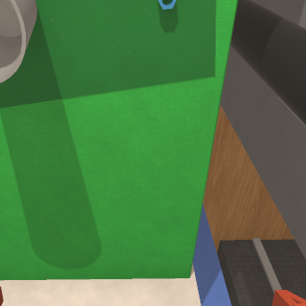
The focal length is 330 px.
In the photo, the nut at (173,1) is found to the right of the gripper.
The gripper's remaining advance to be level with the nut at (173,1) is 10.7 in.
